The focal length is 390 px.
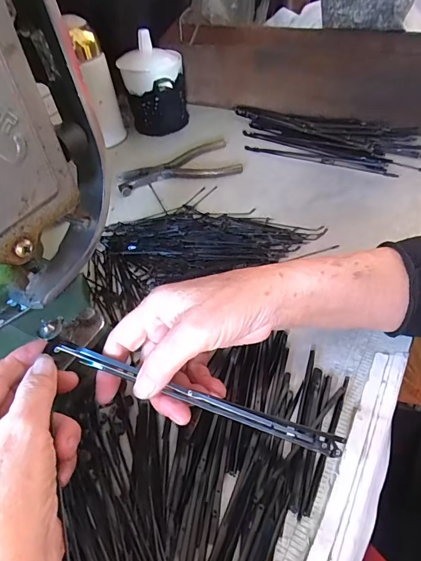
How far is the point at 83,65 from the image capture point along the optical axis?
506 mm

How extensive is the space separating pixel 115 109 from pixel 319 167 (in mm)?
306

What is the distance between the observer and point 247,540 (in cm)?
21.9

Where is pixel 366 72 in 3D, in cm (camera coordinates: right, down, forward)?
(20.3, -27.1, 50.4)

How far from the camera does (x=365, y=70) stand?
1.653 ft

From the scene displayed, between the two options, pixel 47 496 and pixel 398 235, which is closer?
pixel 47 496

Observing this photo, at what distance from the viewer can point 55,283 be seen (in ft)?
0.844

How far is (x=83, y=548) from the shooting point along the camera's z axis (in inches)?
8.57

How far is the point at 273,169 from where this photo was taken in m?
0.495

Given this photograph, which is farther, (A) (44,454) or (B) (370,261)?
(B) (370,261)

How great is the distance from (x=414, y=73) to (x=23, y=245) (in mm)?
513

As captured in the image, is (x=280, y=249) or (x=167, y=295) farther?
(x=280, y=249)

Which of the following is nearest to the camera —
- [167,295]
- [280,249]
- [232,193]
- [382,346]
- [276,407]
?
[167,295]

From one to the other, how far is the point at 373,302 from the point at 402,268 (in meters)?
0.031

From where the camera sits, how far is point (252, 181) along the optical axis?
1.564 ft

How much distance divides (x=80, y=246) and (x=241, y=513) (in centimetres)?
19.8

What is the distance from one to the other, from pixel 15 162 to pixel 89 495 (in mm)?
200

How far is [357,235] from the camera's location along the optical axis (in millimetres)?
397

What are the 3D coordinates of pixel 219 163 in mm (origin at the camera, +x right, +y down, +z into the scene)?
(12, -153, 506)

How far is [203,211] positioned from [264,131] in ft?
0.637

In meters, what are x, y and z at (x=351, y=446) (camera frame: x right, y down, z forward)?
(0.091, 0.107, 0.248)

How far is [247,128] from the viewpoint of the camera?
22.44 inches

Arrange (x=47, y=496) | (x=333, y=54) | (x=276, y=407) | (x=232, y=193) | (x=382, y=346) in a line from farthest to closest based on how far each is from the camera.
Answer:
(x=333, y=54) > (x=232, y=193) > (x=382, y=346) > (x=276, y=407) > (x=47, y=496)
